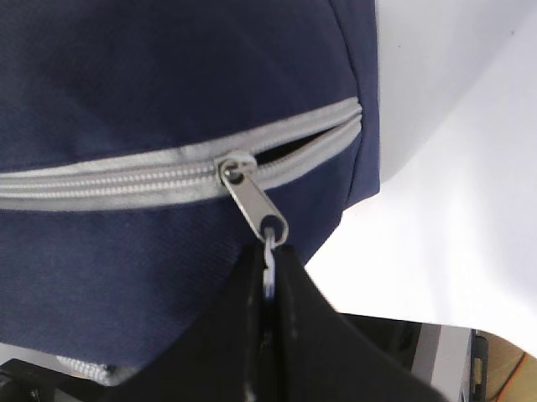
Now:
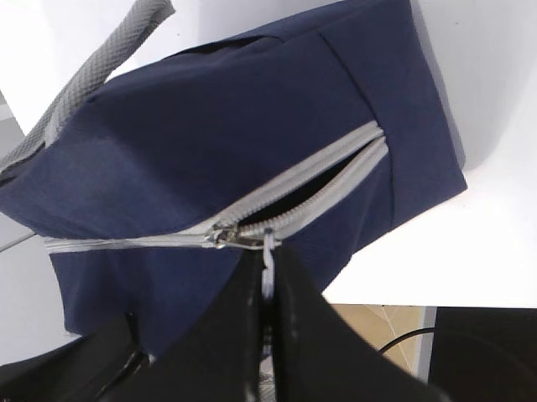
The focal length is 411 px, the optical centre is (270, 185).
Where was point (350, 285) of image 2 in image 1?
hidden
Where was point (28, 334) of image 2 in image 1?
out of view
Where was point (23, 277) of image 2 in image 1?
out of view
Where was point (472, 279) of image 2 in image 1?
[352, 286]
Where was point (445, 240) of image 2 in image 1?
[338, 246]
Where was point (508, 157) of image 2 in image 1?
[415, 179]
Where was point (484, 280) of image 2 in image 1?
[362, 288]
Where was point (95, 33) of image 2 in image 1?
out of view
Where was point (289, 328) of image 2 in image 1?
on the gripper
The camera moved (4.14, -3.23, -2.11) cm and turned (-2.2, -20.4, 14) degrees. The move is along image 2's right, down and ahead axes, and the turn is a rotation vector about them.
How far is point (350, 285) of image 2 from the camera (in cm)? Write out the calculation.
Same point in image 1: hidden, so can't triangulate
Depth ≈ 37.9 cm
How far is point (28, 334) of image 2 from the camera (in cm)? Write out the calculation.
Same point in image 1: out of view, so can't triangulate
Depth ≈ 118.6 cm
